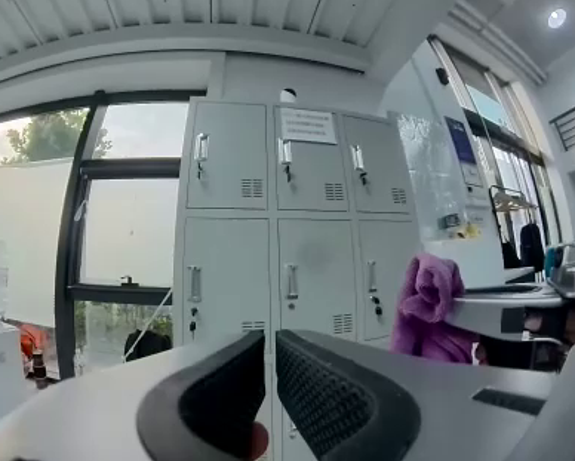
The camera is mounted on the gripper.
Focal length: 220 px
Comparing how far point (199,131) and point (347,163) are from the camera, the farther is point (347,163).
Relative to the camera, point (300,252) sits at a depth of 71.1 centimetres.
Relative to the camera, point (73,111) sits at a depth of 122.7 centimetres.
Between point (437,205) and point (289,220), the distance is 75.3 centimetres.
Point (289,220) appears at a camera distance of 72.3 centimetres.
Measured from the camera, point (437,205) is 96.9 centimetres away.
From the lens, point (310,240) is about 72.8 centimetres away.
